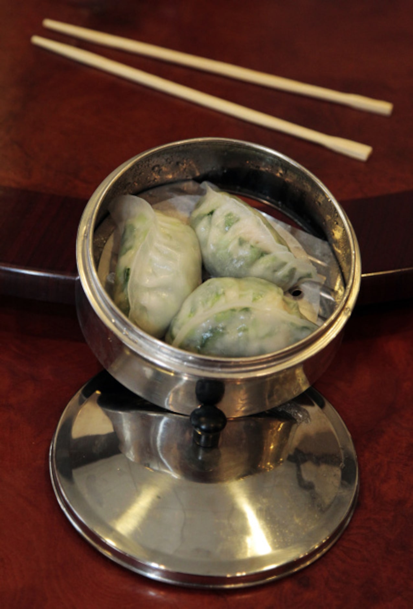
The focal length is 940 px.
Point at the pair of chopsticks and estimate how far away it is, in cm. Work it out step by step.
Pixel: (203, 97)
Endpoints: (33, 36), (388, 114)
Size in the image = √((388 − 33)² + (114 − 36)²) = 363 px
Physical size ≈ 23.6 cm
Distance from the camera = focal length × physical size ÷ size in the image = 940 × 23.6 ÷ 363 = 61.1 cm
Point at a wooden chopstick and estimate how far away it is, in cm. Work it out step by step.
Pixel: (220, 67)
Endpoints: (42, 24), (390, 111)
Size in the image = √((390 − 42)² + (111 − 24)²) = 359 px
Physical size ≈ 23.5 cm
Distance from the camera = focal length × physical size ÷ size in the image = 940 × 23.5 ÷ 359 = 61.5 cm
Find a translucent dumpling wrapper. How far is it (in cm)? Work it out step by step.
Pixel: (237, 318)
Endpoints: (171, 322), (314, 323)
Size in the image = √((314 − 171)² + (323 − 322)²) = 143 px
Physical size ≈ 6.2 cm
Distance from the camera = focal length × physical size ÷ size in the image = 940 × 6.2 ÷ 143 = 40.8 cm
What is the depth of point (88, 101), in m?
0.59
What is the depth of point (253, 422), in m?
0.45
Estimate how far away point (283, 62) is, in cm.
63.3
